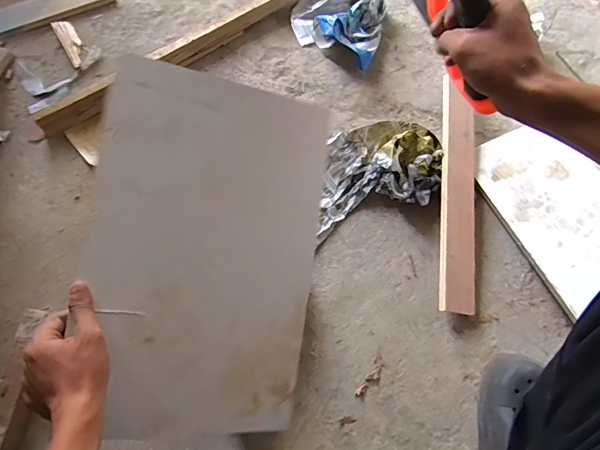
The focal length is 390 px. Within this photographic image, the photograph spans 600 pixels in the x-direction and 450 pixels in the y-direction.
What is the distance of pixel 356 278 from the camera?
2.304ft

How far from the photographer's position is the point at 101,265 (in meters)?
0.420

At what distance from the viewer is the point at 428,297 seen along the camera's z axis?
68.6cm

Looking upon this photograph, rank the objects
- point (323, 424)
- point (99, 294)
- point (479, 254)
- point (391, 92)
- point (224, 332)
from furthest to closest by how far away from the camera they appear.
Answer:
point (391, 92) > point (479, 254) > point (323, 424) > point (224, 332) > point (99, 294)

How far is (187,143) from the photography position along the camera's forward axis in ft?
1.511

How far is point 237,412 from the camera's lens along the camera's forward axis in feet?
1.616

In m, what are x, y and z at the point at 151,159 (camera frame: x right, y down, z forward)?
(-0.168, -0.075, 0.441)

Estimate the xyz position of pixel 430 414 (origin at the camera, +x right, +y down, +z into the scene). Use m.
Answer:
(0.206, 0.299, 0.632)

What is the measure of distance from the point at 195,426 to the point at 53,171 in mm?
618

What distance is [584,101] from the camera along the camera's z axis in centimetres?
29.0

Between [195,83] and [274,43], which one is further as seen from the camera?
[274,43]

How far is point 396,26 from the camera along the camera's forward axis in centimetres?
87.3

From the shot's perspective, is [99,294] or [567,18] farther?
[567,18]

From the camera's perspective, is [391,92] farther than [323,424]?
Yes

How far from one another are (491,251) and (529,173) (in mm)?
164

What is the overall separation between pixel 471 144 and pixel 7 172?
93.0cm

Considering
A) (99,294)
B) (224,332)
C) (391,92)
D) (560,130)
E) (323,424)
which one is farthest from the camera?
(391,92)

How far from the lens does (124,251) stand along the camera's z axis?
1.407ft

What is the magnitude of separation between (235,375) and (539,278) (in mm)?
535

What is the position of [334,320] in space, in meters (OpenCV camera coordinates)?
(0.060, 0.164, 0.684)

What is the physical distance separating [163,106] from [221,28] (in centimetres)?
52.2

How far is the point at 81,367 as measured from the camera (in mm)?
373

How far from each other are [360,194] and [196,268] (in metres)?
0.381
